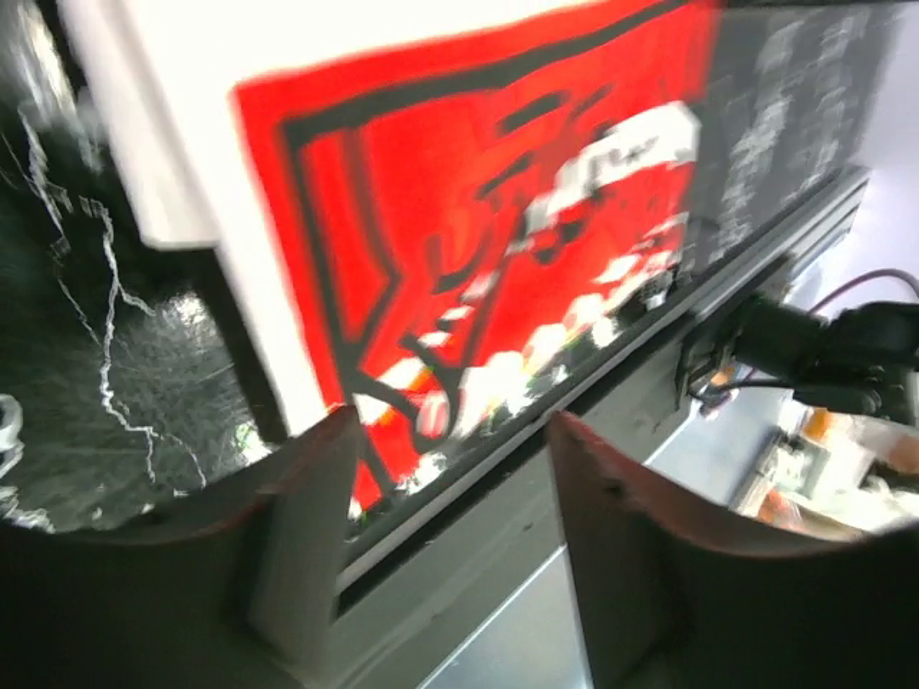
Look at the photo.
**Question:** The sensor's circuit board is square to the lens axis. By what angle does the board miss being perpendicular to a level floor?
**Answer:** 40 degrees

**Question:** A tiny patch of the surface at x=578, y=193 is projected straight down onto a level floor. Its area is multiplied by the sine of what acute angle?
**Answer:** 86 degrees

